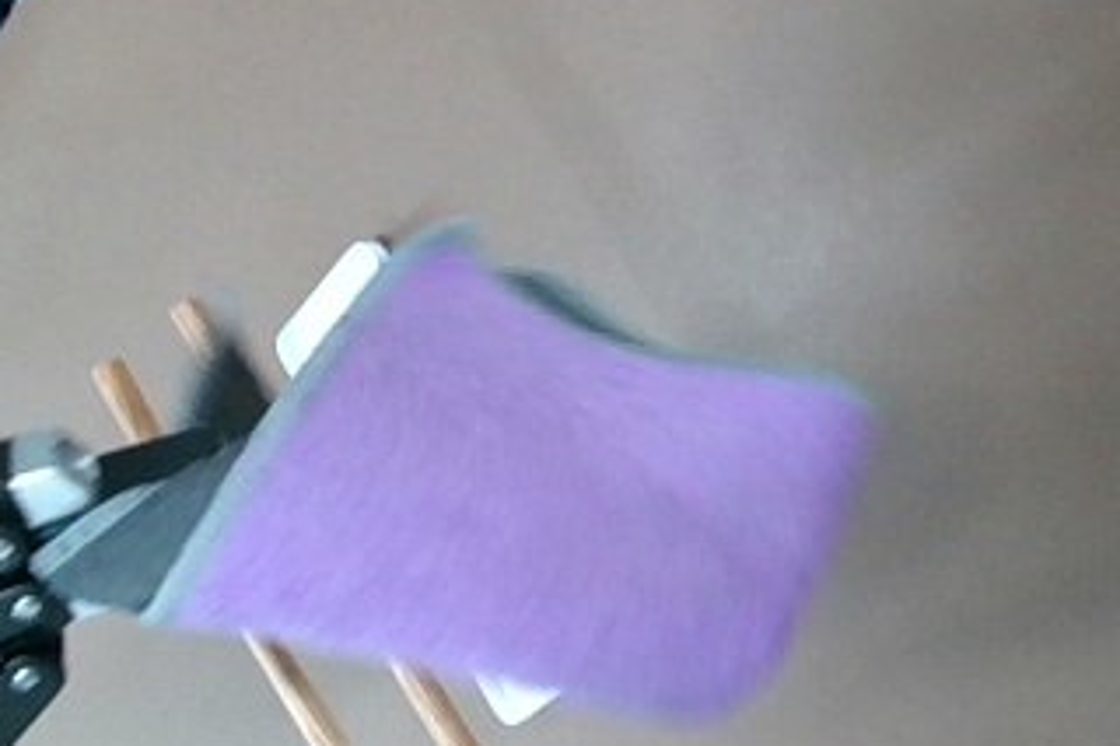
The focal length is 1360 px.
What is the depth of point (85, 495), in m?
0.303
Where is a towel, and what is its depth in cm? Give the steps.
Pixel: (537, 509)
Edge pixels: (274, 413), (797, 623)
Size in the image = √((797 - 274)² + (623 - 413)²) = 564 px
True size ≈ 11.5 cm
Depth = focal length · true size / size in the image = 1360 · 11.5 / 564 = 27.7 cm
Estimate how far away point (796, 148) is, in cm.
50.6
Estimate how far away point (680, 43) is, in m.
0.526
